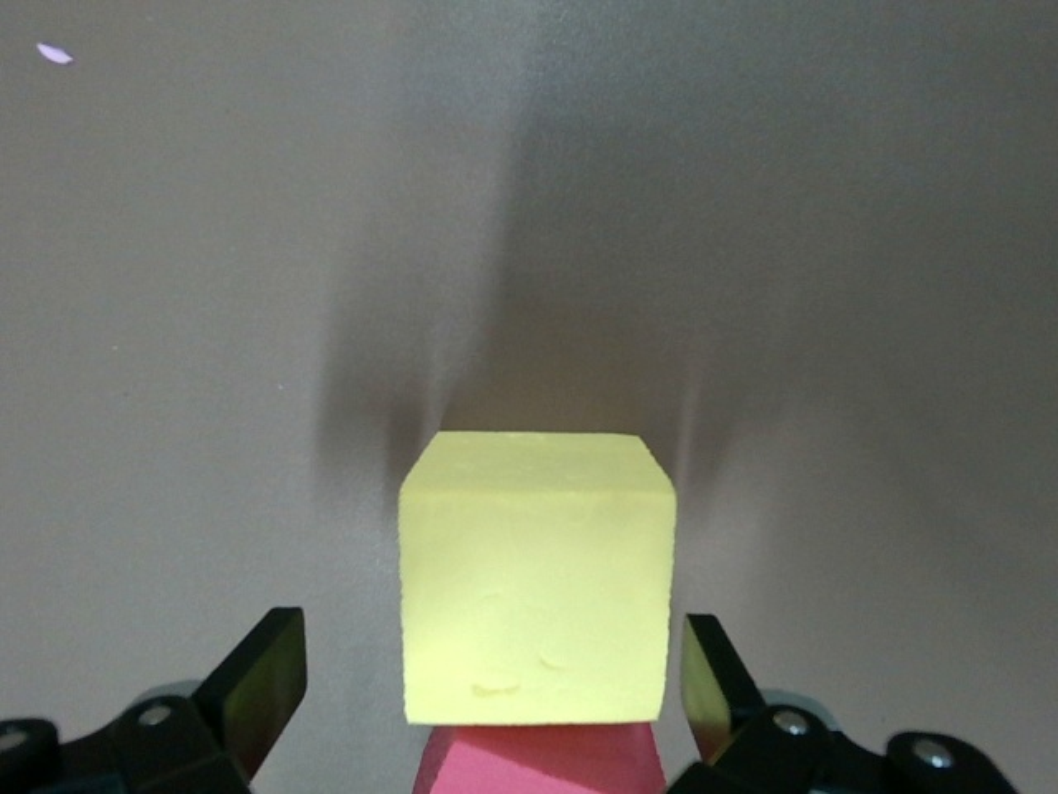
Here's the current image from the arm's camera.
The yellow foam cube — how wide is it in reality?
1: 0.035m 2: 0.062m 3: 0.109m
Answer: 2
how far between the yellow foam cube seen at (538, 533) and the pink block seen at (526, 760)
1: 0.125m 2: 0.267m 3: 0.059m
Answer: 3
